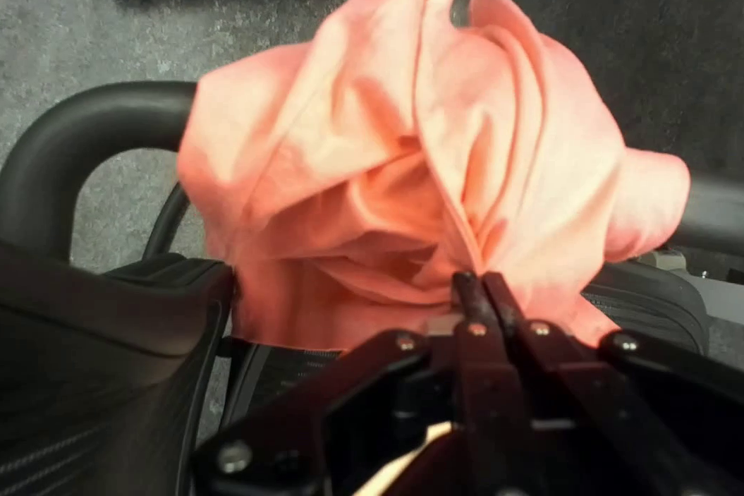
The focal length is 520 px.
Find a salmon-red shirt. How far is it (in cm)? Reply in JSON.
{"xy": [348, 164], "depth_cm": 16.4}
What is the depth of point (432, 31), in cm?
17.2
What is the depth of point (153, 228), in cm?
87.7
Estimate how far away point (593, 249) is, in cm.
17.6
